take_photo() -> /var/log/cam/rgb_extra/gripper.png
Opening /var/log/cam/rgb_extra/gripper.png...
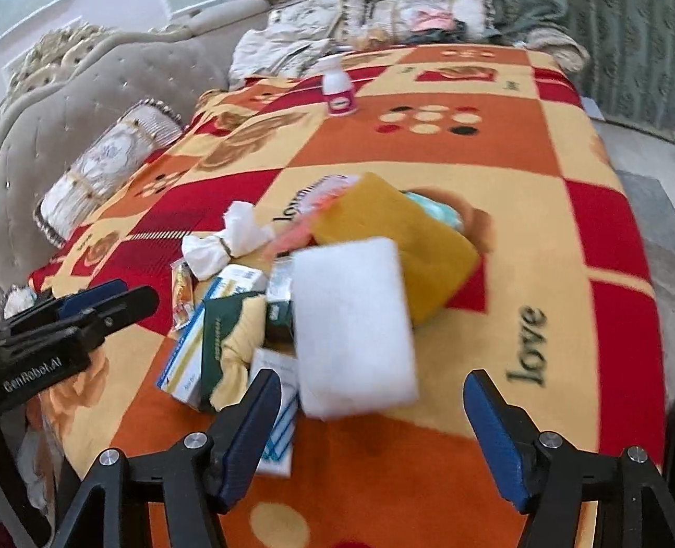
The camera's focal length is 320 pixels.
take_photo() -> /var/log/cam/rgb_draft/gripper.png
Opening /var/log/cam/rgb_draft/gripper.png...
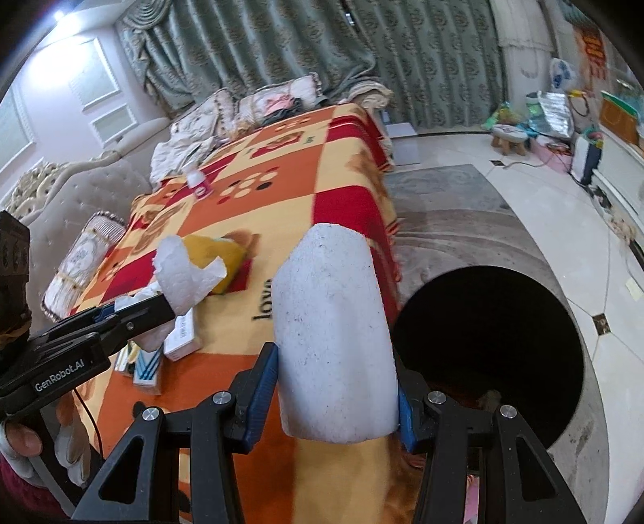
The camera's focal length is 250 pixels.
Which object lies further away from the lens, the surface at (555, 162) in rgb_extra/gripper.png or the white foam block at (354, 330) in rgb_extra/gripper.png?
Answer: The surface at (555, 162) in rgb_extra/gripper.png
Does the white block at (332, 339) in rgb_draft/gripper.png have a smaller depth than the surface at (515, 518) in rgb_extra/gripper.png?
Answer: Yes
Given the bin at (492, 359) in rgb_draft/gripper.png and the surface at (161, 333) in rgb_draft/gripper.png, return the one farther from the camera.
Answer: The bin at (492, 359) in rgb_draft/gripper.png
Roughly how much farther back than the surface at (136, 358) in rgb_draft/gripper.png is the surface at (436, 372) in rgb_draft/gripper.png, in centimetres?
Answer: 9.6 centimeters
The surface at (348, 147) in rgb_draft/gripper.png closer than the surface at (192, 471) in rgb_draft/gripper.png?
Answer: No
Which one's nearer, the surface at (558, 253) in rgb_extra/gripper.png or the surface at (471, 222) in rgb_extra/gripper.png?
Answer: The surface at (558, 253) in rgb_extra/gripper.png
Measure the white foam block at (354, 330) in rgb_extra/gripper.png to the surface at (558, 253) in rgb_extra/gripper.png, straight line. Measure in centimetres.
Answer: 17.8 centimeters
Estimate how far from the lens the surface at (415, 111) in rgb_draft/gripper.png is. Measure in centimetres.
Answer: 167.6 centimeters
